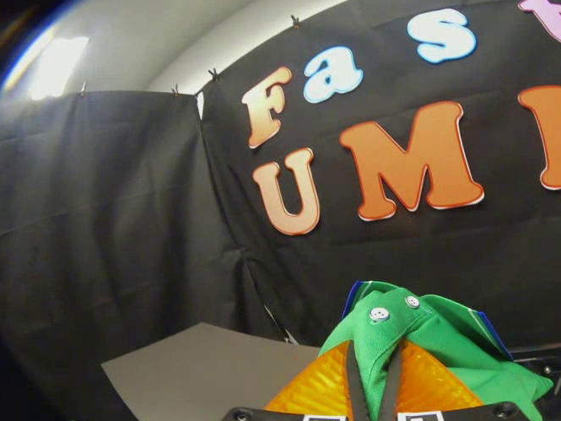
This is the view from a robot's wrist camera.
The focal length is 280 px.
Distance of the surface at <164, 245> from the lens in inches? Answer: 43.7 inches.
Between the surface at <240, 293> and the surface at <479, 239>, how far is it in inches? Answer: 40.8 inches.
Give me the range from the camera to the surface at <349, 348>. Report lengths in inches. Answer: 4.4 inches.
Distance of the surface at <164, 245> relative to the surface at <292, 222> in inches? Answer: 22.2 inches.
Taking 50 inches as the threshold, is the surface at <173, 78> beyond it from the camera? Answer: Yep.
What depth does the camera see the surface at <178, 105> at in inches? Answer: 53.8 inches.
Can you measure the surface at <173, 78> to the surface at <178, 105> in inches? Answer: 31.7 inches.
